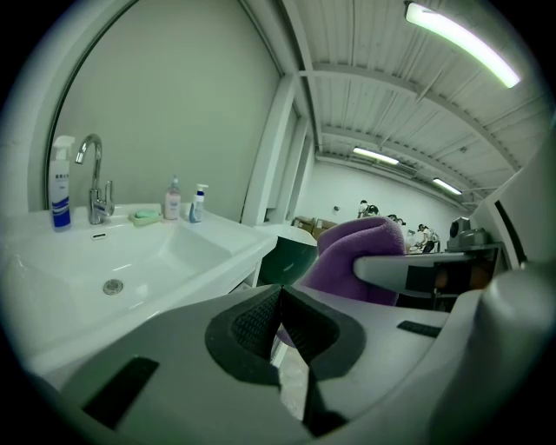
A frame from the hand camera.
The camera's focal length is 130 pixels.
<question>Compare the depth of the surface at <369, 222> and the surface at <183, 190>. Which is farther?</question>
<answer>the surface at <183, 190></answer>
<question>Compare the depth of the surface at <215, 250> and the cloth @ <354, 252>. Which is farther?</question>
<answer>the surface at <215, 250></answer>
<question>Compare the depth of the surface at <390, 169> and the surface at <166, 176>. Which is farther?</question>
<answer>the surface at <390, 169></answer>
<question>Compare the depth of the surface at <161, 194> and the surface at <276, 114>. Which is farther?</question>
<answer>the surface at <276, 114></answer>
